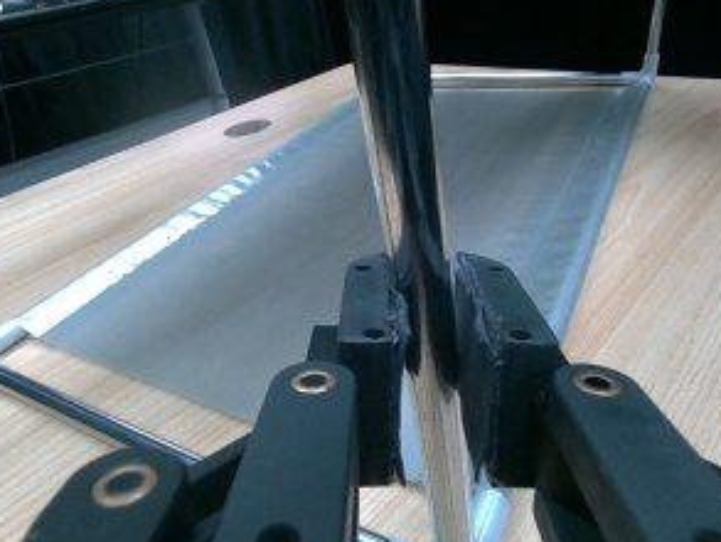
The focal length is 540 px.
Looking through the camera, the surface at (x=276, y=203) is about 38.7 centimeters away.
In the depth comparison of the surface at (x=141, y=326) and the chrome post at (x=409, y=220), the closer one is the chrome post at (x=409, y=220).
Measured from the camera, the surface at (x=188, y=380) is 24.1 centimeters away.
